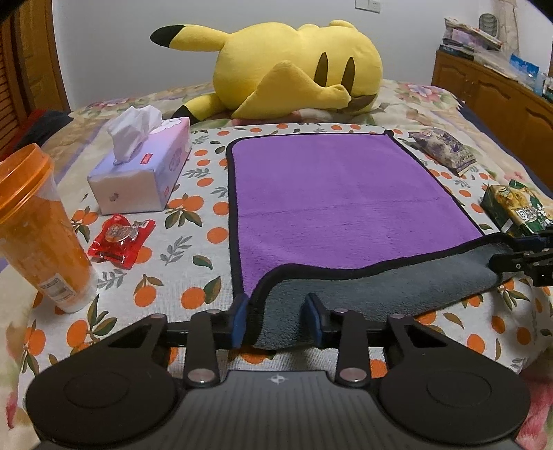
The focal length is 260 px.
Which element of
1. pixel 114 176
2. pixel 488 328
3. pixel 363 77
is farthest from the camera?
pixel 363 77

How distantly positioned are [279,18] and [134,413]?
170.5 cm

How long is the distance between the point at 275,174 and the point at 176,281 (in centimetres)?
18.1

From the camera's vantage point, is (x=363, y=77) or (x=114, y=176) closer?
(x=114, y=176)

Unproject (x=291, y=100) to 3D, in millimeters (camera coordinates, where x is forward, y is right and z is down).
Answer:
(440, 23, -265)

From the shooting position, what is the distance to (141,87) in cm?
125.4

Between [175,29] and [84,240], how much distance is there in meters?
0.46

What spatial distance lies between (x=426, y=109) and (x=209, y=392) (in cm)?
94.3

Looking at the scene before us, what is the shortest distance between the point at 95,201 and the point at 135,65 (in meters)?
1.48

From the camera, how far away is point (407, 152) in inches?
15.16

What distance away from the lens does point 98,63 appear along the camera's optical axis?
3.387ft

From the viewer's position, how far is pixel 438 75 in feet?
4.38

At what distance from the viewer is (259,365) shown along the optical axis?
0.529 feet

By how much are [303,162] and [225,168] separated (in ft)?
0.35

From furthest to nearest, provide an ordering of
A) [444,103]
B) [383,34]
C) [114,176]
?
[383,34] → [444,103] → [114,176]

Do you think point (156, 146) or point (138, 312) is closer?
point (138, 312)

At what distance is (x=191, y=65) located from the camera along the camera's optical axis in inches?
48.56

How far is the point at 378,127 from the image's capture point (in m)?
0.47

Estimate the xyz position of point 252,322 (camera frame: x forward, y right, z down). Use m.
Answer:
(0.148, -0.016, 0.049)

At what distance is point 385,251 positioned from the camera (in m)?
0.23

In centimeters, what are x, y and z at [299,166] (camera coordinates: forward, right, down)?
(33.4, 2.7, -9.8)

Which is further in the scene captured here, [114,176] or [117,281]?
[114,176]

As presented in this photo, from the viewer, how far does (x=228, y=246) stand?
0.779ft
